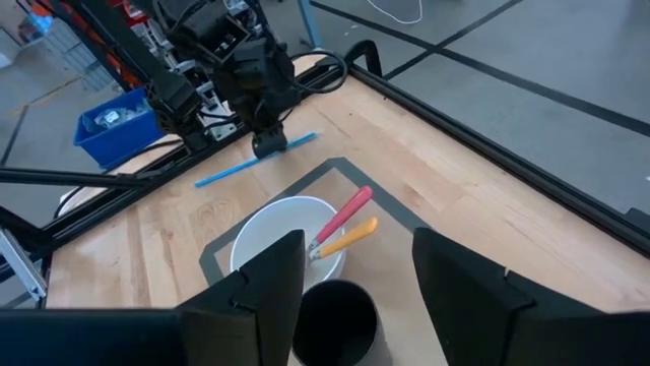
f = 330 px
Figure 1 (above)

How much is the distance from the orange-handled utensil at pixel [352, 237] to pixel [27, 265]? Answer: about 0.615 m
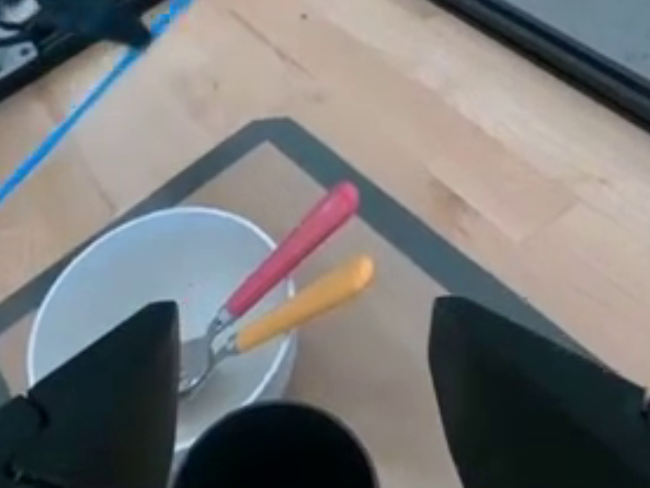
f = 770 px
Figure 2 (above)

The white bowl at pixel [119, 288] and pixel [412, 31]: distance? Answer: about 0.307 m
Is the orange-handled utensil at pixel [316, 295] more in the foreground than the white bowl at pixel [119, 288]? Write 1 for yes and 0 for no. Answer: 1
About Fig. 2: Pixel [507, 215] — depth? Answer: about 0.479 m
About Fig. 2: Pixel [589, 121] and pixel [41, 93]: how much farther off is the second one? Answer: about 0.152 m
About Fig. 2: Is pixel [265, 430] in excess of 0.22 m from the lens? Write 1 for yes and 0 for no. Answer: 1
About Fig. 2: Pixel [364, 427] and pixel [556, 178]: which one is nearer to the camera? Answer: pixel [364, 427]
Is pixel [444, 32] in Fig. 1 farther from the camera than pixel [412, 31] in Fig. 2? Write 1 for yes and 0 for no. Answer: 1
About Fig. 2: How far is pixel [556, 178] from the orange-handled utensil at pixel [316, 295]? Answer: about 0.209 m
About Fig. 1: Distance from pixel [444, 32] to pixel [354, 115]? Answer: about 2.115 m
